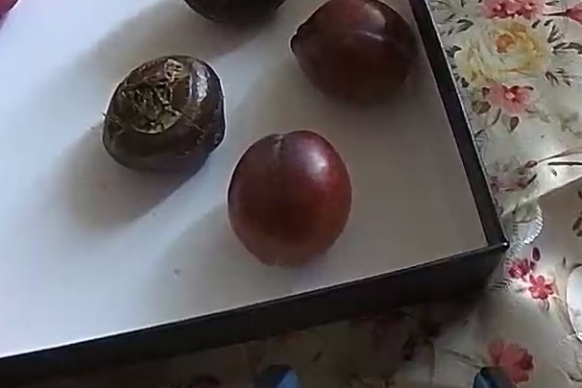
the darker fruit at (289, 186) grasp width - 37 mm.
the darker fruit at (289, 186) depth value - 202 mm.
